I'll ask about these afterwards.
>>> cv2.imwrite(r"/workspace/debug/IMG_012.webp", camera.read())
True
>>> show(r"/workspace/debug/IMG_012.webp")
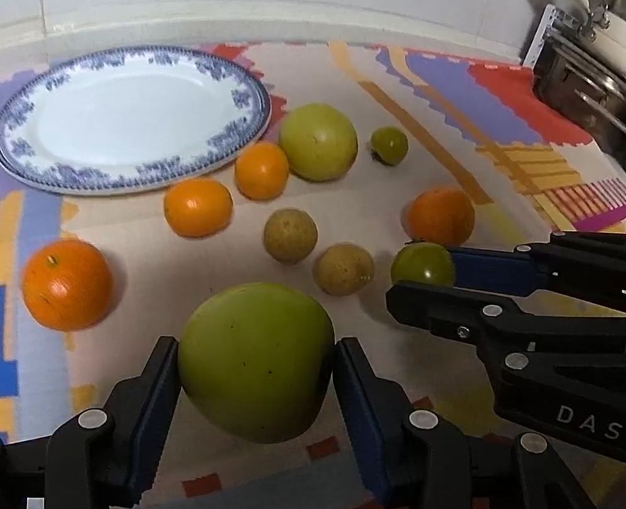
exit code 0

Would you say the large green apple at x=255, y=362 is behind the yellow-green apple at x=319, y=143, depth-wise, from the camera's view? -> no
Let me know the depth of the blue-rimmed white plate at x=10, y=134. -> approx. 20.6 cm
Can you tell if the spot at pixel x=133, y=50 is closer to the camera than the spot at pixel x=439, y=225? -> no
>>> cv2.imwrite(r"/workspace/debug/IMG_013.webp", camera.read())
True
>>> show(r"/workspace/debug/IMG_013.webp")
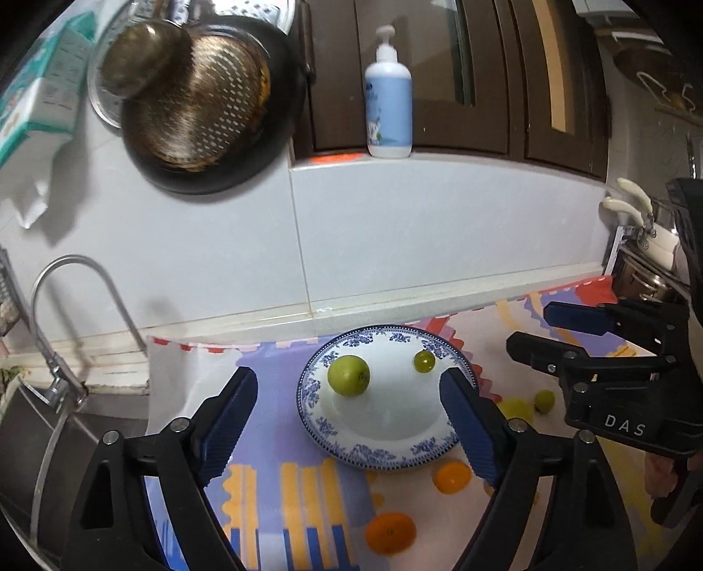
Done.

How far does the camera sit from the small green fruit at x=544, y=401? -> approx. 24.2 cm
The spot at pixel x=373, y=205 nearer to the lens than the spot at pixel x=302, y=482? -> no
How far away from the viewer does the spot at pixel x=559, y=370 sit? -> approx. 10.1 cm
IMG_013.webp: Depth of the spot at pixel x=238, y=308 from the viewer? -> approx. 36.8 cm
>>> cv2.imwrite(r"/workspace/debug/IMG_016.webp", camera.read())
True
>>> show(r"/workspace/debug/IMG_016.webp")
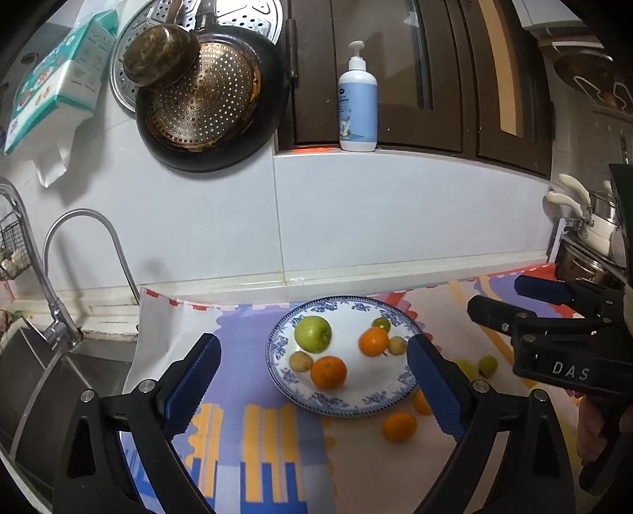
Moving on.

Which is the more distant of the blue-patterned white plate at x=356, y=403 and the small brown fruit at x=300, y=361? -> the small brown fruit
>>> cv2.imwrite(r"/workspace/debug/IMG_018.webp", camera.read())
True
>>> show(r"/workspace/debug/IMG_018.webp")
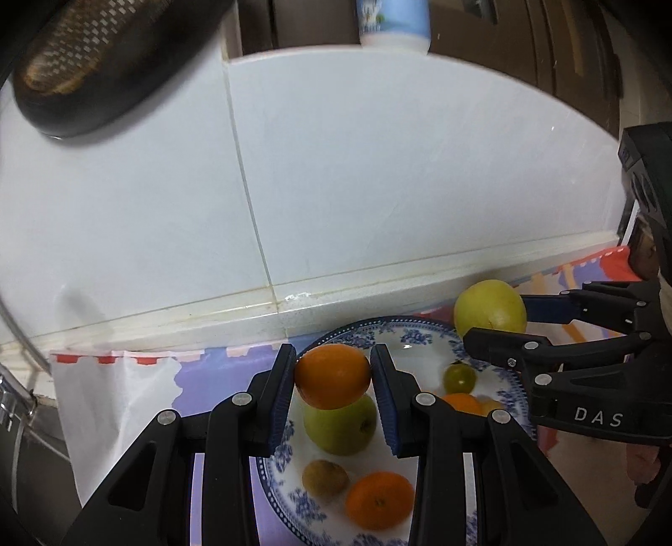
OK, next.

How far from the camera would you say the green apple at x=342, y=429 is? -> approx. 14.0 cm
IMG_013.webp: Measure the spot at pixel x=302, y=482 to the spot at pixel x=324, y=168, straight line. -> approx. 34.1 cm
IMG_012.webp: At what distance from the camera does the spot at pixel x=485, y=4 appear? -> approx. 45.8 cm
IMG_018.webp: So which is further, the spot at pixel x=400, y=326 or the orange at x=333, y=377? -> the spot at pixel x=400, y=326
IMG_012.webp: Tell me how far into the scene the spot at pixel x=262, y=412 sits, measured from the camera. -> approx. 9.3 cm
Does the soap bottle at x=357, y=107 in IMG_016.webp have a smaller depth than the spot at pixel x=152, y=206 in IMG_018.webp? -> no
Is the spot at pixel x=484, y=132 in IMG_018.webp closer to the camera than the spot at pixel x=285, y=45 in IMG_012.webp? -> yes
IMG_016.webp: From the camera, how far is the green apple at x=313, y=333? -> approx. 29.9 cm
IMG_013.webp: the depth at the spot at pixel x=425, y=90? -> approx. 31.2 cm
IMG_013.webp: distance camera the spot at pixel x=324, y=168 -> approx. 28.8 cm
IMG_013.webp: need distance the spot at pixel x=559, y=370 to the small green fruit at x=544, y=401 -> approx. 21.0 cm
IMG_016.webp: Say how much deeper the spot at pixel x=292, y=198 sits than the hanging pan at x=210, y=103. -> approx. 11.8 cm
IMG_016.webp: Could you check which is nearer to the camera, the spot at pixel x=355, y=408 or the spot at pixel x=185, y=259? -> the spot at pixel x=355, y=408
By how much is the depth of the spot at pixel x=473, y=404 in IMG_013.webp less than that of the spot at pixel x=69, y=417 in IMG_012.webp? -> 3.9 cm
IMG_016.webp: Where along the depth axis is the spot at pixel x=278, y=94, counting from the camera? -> approx. 25.0 cm
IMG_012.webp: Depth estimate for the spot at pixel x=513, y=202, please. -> approx. 29.9 cm
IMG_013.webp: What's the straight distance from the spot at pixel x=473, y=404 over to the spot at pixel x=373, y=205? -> approx. 28.4 cm
